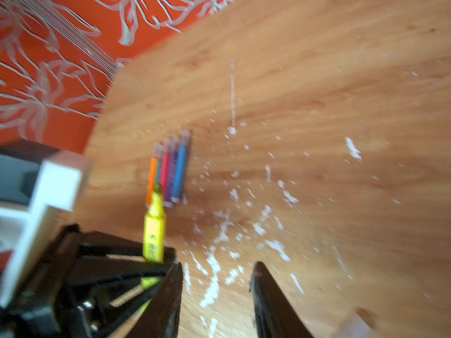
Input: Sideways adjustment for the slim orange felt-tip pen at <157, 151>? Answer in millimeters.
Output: About 125 millimeters to the left, I think.
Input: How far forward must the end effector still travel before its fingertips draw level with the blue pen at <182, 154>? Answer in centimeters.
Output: About 26.8 centimeters.
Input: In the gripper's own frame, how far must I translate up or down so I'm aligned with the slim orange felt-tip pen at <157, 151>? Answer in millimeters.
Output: The gripper's vertical error to the slim orange felt-tip pen at <157, 151>, expressed in its own frame, is 72 millimeters down.
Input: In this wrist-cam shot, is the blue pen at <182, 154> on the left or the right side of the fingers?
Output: My answer: left.
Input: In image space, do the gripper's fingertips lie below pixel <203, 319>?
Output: No.
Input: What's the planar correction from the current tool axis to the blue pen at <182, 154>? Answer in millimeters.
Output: In the gripper's own frame, pointing the fingers straight at the blue pen at <182, 154> calls for a shift of 64 millimeters to the left and 59 millimeters down.
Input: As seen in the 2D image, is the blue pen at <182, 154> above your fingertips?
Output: Yes.
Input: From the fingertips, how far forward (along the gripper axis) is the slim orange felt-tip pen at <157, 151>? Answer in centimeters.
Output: The slim orange felt-tip pen at <157, 151> is 31.4 centimeters ahead.
